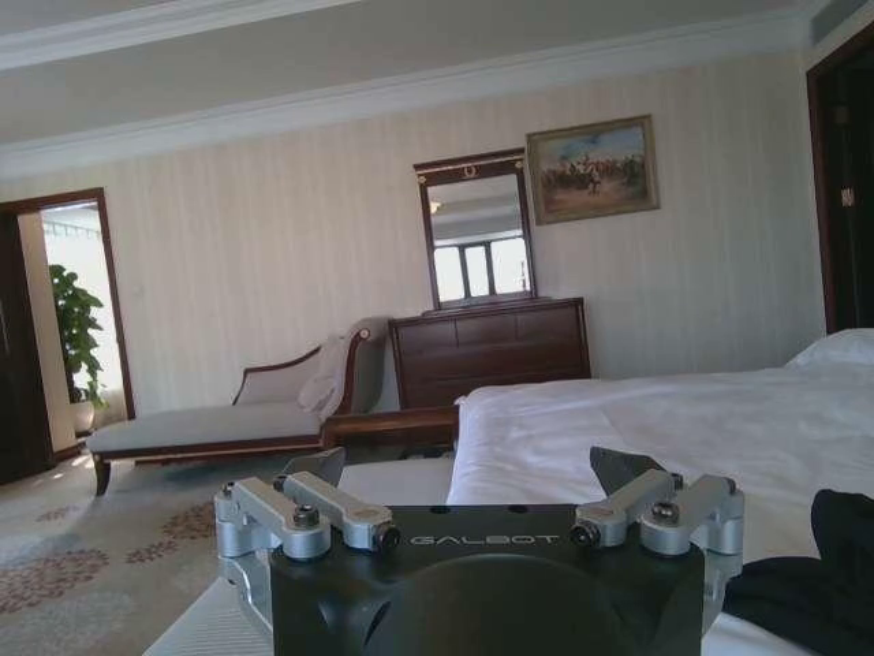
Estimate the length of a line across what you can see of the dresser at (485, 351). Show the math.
Physical size ≈ 114.3 cm
Edge pixels: (394, 364), (585, 338)
Apparent size = √((585 − 394)² + (364 − 338)²) = 193 px
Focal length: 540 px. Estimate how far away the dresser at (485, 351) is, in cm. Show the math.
Depth = focal length × physical size ÷ apparent size = 540 × 114.3 ÷ 193 = 319.8 cm
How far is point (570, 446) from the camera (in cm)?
101.2
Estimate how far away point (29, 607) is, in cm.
196.9
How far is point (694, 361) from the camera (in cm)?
352.3
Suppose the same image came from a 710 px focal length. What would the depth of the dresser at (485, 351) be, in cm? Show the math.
Depth = focal length × physical size ÷ apparent size = 710 × 114.3 ÷ 193 = 420.5 cm
